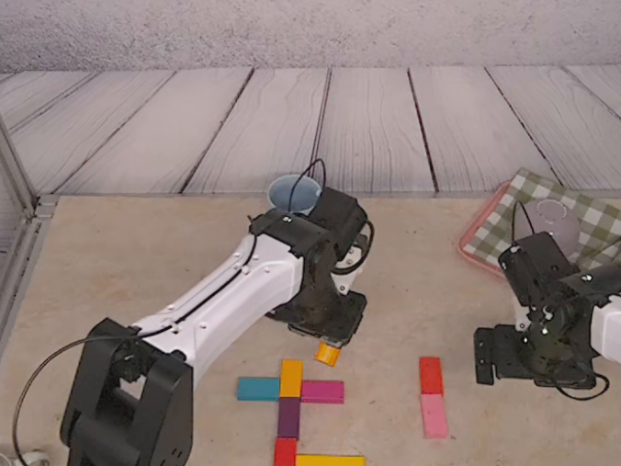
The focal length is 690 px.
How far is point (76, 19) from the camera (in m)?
1.013
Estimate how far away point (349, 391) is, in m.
0.983
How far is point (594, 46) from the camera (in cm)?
105.2
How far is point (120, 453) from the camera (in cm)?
54.2
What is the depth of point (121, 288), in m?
1.113
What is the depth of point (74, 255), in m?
1.161
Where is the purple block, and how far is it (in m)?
(288, 407), 0.962 m
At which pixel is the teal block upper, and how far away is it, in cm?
(250, 387), 98.1 cm
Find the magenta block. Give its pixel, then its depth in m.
(315, 392), 0.984 m
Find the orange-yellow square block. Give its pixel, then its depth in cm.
(291, 367), 100.5 cm
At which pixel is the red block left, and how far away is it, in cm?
(284, 449), 93.3 cm
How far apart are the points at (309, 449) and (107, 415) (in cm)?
43.1
